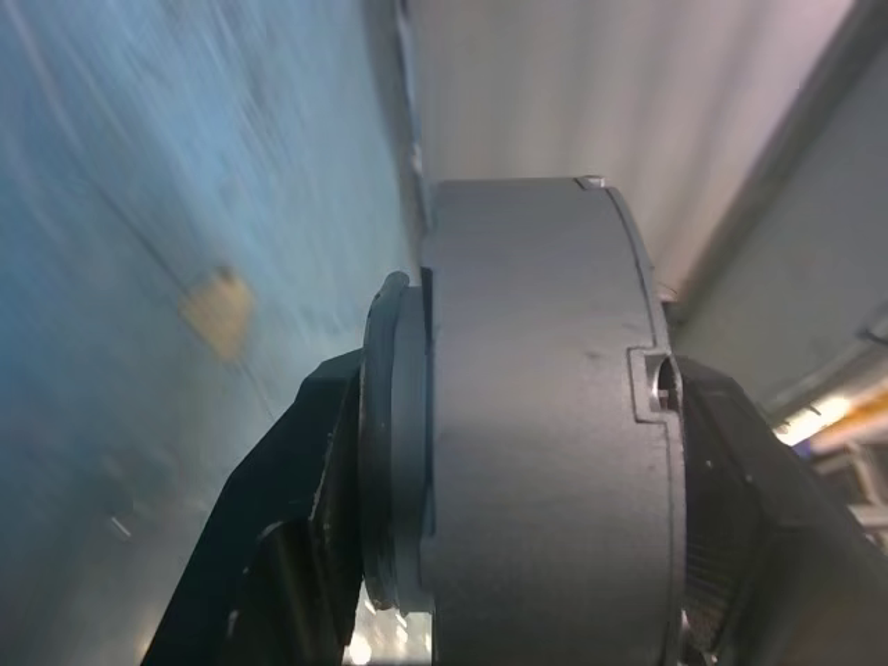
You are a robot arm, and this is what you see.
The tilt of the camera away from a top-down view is 88°.
